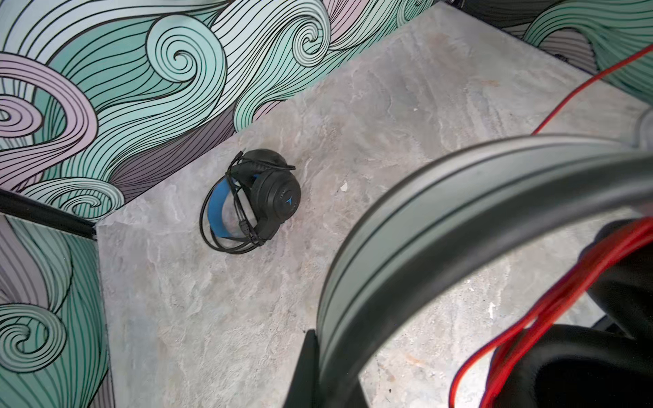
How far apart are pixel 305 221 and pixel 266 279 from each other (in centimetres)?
13.1

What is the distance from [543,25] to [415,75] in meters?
0.328

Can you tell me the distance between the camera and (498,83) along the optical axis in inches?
20.51

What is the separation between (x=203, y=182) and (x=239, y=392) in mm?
427

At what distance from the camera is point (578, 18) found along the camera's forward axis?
51.3cm

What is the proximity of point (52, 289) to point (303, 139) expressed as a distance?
1.988 feet

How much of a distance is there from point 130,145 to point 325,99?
477 mm

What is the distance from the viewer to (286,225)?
482mm

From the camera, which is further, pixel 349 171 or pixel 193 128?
pixel 193 128

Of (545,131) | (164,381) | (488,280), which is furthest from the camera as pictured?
(545,131)

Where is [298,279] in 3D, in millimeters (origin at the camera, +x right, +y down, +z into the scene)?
(-43, 124, 434)

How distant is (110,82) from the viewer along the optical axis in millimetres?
438

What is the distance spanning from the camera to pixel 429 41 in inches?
24.21

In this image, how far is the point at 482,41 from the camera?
57.9 centimetres

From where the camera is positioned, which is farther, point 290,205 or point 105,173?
point 105,173

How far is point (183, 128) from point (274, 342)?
1.663 feet

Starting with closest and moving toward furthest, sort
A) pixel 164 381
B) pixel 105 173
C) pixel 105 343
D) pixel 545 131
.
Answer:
1. pixel 164 381
2. pixel 545 131
3. pixel 105 343
4. pixel 105 173

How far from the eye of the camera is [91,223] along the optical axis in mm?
599

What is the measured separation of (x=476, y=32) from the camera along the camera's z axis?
59.6cm

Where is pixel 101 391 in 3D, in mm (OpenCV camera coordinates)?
(-430, 332, 446)

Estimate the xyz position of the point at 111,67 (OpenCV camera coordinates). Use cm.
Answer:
(-38.9, -24.8, 42.4)

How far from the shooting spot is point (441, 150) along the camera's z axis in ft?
1.583

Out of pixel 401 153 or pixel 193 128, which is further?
pixel 193 128
